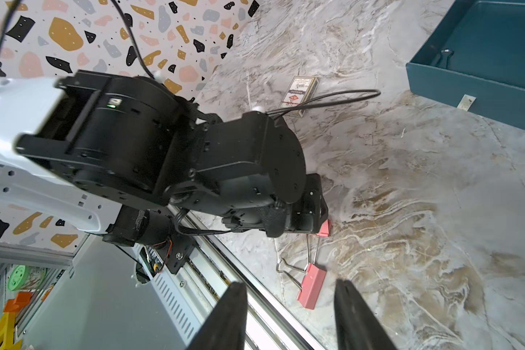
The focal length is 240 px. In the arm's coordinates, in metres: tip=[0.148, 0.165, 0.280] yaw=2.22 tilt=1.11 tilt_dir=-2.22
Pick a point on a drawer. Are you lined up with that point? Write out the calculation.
Drawer: pixel (477, 88)
Where the gripper would land if lowered straight down: (398, 314)
Offset right in the picture ≈ 0.155 m
Offset up in the picture ≈ 0.231 m
Picture right, in the arm's axes = (cos(yaw), sin(yaw)) = (cos(2.22), sin(2.22)) = (-0.605, 0.797)
Picture up, in the arm's axes = (-sin(yaw), cos(yaw)) = (-0.797, -0.605)
Move = offset right × picture right + offset up × picture up = 0.155 × (-0.605, 0.797) + 0.231 × (-0.797, -0.605) = (-0.278, -0.016) m
Target = tip + move = (0.148, 0.165) + (-0.278, -0.016) = (-0.130, 0.149) m
Distance to move = √((-0.278)² + (-0.016)²) = 0.278 m
Lined up (within 0.02 m)? 0.278 ≥ 0.02, so no
